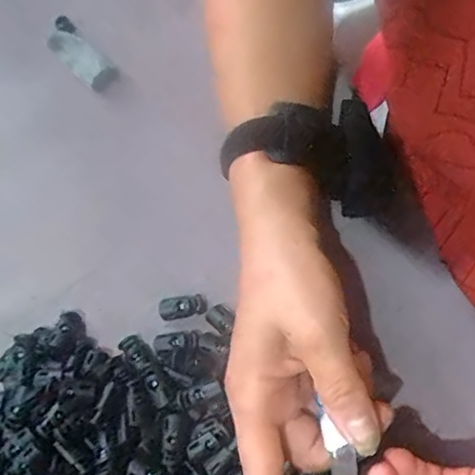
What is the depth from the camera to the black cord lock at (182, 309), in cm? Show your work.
Edge pixels: (158, 312), (207, 302)
Actual size across the line of sight ≈ 3.2 cm
Size in pixels = √((207 - 158)² + (312 - 302)²) = 50 px
Focal length ≈ 520 px
Distance from the camera = focal length × actual size / size in pixels = 520 × 3.2 / 50 = 33.3 cm
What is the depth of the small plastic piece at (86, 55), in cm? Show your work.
Edge pixels: (55, 20), (115, 81)
Actual size across the line of sight ≈ 6.1 cm
Size in pixels = √((115 - 55)² + (81 - 20)²) = 86 px
Distance from the camera = focal length × actual size / size in pixels = 520 × 6.1 / 86 = 36.9 cm
